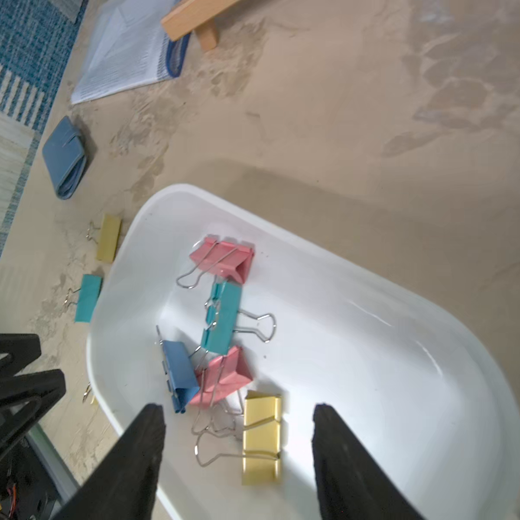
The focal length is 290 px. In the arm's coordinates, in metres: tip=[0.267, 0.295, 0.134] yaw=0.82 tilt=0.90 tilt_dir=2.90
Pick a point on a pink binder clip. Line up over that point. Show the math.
Pink binder clip: at (229, 372)
Going straight down, the gripper lands at: (332, 387)
Error right in the image ≈ -0.071 m
Error up in the image ≈ 0.007 m
Image right, in the arm's axes = (cos(yaw), sin(yaw)) = (cos(0.82), sin(0.82)) = (0.682, 0.731)
Image up, in the arm's axes = (-sin(yaw), cos(yaw)) = (-0.731, 0.682)
Move = error right × image right + error up × image up = -0.071 × (0.682, 0.731) + 0.007 × (-0.731, 0.682) = (-0.054, -0.047) m
Goal = tip + move = (0.267, 0.295) + (-0.054, -0.047) = (0.213, 0.248) m
Distance to move = √((-0.054)² + (-0.047)²) = 0.072 m
Lined up to begin with (within 0.02 m)? 0.072 ≥ 0.02, so no
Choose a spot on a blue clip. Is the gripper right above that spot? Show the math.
Blue clip: at (183, 385)
Going straight down, the gripper lands at: (332, 387)
Error right in the image ≈ -0.106 m
Error up in the image ≈ -0.003 m
Image right, in the arm's axes = (cos(yaw), sin(yaw)) = (cos(0.82), sin(0.82)) = (0.682, 0.731)
Image up, in the arm's axes = (-sin(yaw), cos(yaw)) = (-0.731, 0.682)
Move = error right × image right + error up × image up = -0.106 × (0.682, 0.731) + (-0.003) × (-0.731, 0.682) = (-0.070, -0.080) m
Goal = tip + move = (0.267, 0.295) + (-0.070, -0.080) = (0.197, 0.215) m
Distance to move = √((-0.070)² + (-0.080)²) = 0.106 m
Lined up (within 0.02 m)? 0.106 ≥ 0.02, so no
